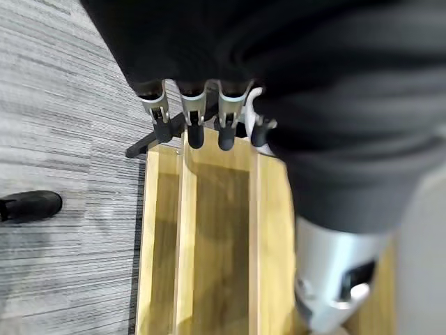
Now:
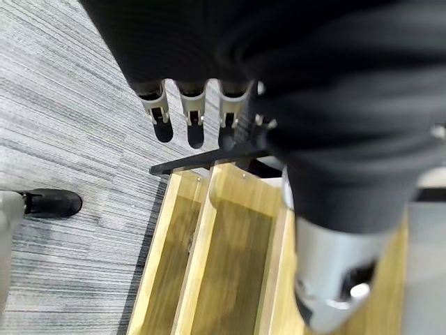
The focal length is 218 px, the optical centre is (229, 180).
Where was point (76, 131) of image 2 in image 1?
[36, 127]
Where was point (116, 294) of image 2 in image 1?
[120, 281]
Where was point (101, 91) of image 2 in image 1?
[53, 80]
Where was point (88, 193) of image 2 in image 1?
[65, 189]
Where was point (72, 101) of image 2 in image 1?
[23, 96]
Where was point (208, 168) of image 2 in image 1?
[180, 135]
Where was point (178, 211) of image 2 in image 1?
[164, 188]
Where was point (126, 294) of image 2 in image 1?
[130, 278]
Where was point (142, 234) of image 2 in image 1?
[133, 219]
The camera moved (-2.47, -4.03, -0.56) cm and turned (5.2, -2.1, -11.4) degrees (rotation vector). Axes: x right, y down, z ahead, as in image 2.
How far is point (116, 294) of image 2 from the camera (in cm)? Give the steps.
Same point in image 1: (120, 281)
Lens distortion: small
Corrected for the turn = (120, 281) rotated by (-5.2, 2.1, 11.4) degrees = (105, 280)
Parallax in y = 280 - 294 = -14 px
Pixels from centre = 280 - 180 = 100 px
Depth = (focal length * move down - pixels from centre * move ahead) / parallax = (218 * (-4.03) - 100 * (-0.56)) / (-14) = (-878.54 - (-56)) / (-14) = -822.54 / (-14) = 58.8 cm
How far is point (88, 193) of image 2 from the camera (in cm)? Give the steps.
Same point in image 1: (65, 189)
Lens distortion: small
Corrected for the turn = (65, 189) rotated by (-5.2, 2.1, 11.4) degrees = (76, 177)
Parallax in y = 177 - 193 = -16 px
Pixels from centre = 177 - 180 = -3 px
Depth = (focal length * move down - pixels from centre * move ahead) / parallax = (218 * (-4.03) - (-3) * (-0.56)) / (-16) = (-878.54 - 1.68) / (-16) = -880.22 / (-16) = 55.0 cm
